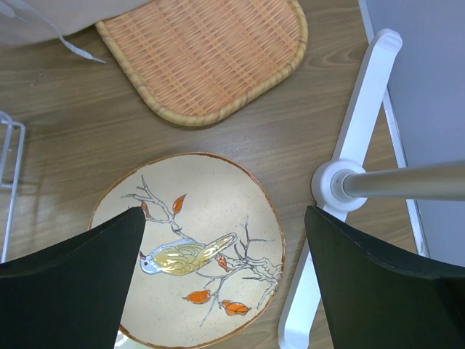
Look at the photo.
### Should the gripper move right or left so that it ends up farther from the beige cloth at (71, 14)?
Right.

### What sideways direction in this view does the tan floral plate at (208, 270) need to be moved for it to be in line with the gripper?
Right.

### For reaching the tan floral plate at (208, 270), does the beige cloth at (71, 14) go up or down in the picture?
Down.

